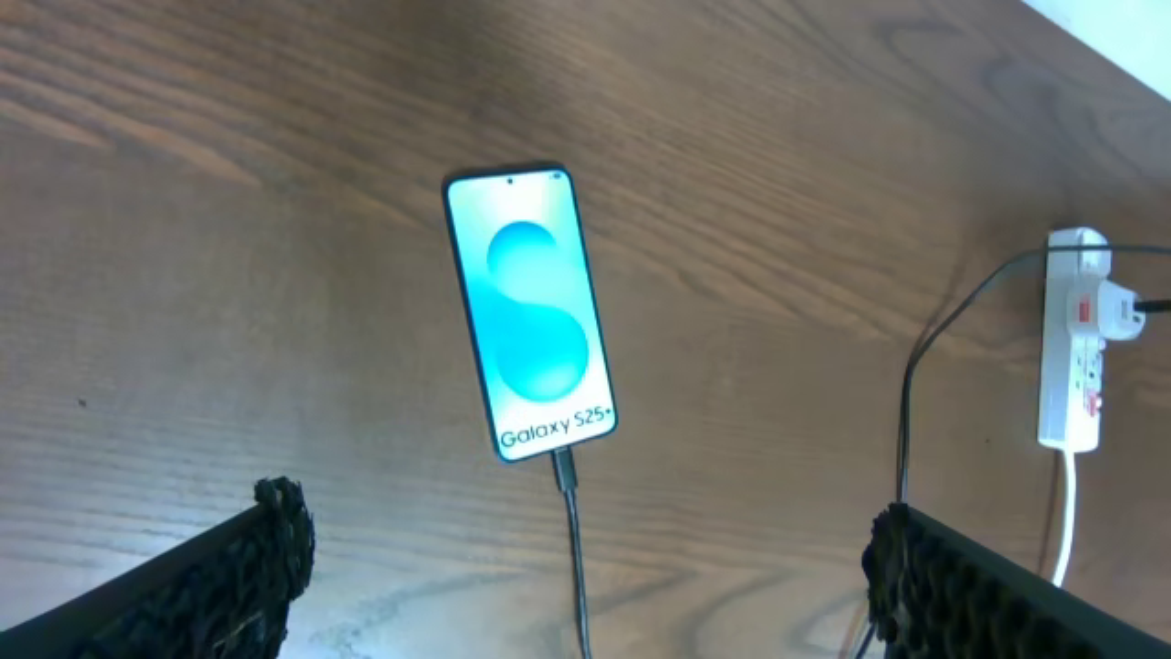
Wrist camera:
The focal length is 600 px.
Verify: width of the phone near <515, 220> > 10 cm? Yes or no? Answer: no
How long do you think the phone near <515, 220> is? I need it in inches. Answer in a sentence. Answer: The longest visible dimension of the phone near <515, 220> is 6.3 in.
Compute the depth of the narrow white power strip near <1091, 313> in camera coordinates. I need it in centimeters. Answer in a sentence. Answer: The narrow white power strip near <1091, 313> has a depth from the camera of 50.8 cm.
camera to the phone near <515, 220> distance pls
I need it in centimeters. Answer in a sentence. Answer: In camera coordinates, the phone near <515, 220> has a depth of 32.8 cm.
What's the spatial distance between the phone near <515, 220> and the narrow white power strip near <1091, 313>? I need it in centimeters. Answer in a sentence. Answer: As the crow flies, the phone near <515, 220> to the narrow white power strip near <1091, 313> is 50.9 cm.
